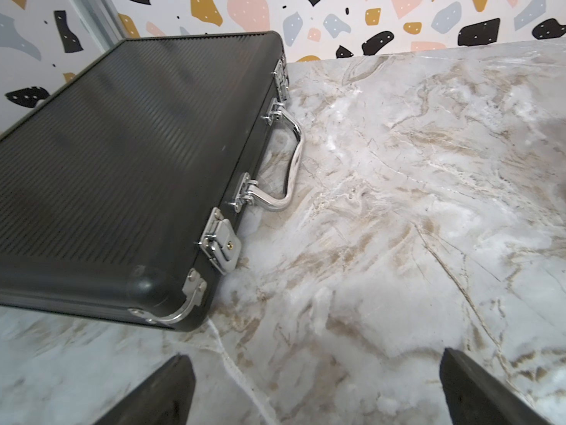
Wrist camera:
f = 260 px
Prompt: Fingertips to the flat black case at (103, 170), what's the distance, in inches?
Response: 7.5 inches in a straight line.

